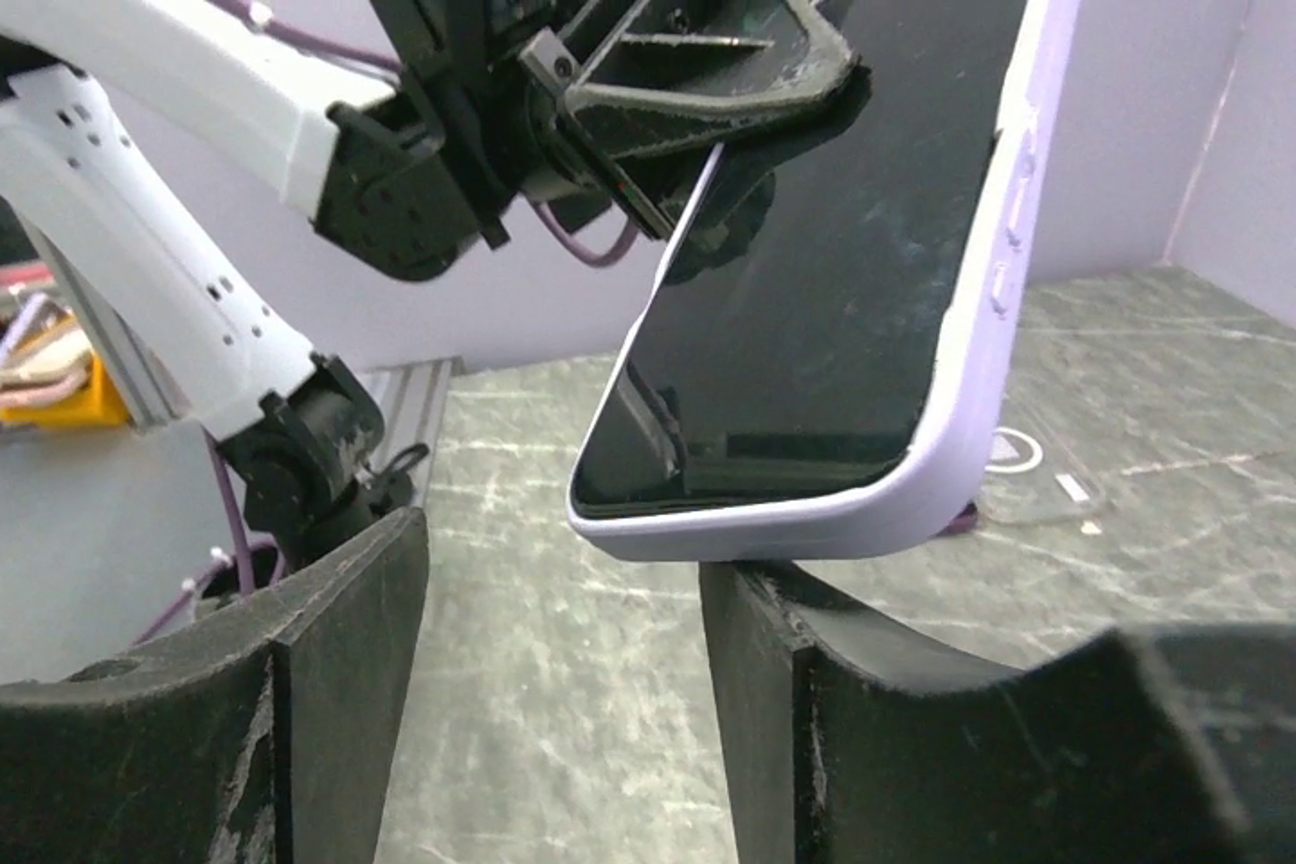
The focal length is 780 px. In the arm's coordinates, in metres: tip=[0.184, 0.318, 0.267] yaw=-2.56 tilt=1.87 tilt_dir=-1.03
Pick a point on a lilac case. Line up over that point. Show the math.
Lilac case: pixel (875, 521)
Spot straight below the gripper: (565, 526)
Error right in the image: about 0.044 m
Error up in the image: about -0.042 m
Image right, in the arm's axes = (cos(yaw), sin(yaw)) = (cos(-2.56), sin(-2.56)) = (-0.836, -0.549)
Image up, in the arm's axes = (-sin(yaw), cos(yaw)) = (0.549, -0.836)
Move = error right * image right + error up * image up = 0.044 * (-0.836, -0.549) + (-0.042) * (0.549, -0.836) = (-0.060, 0.011) m
New position = tip + move = (0.184, 0.318) + (-0.060, 0.011) = (0.124, 0.329) m
Distance to move = sqrt((-0.060)^2 + 0.011^2) = 0.061 m
Lined up to begin with (within 0.02 m)? 0.061 >= 0.02, so no
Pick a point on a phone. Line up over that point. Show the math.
Phone: pixel (791, 436)
Spot straight below the gripper: (565, 526)
Error right in the image: about 0.037 m
Error up in the image: about -0.026 m (measured in the arm's xy plane; from this camera angle, the point appears above the landing spot)
Image right, in the arm's axes = (cos(yaw), sin(yaw)) = (cos(-2.56), sin(-2.56)) = (-0.836, -0.549)
Image up, in the arm's axes = (-sin(yaw), cos(yaw)) = (0.549, -0.836)
Move = error right * image right + error up * image up = 0.037 * (-0.836, -0.549) + (-0.026) * (0.549, -0.836) = (-0.045, 0.001) m
New position = tip + move = (0.184, 0.318) + (-0.045, 0.001) = (0.139, 0.319) m
Distance to move = sqrt((-0.045)^2 + 0.001^2) = 0.045 m
Lined up to begin with (within 0.02 m)? 0.045 >= 0.02, so no
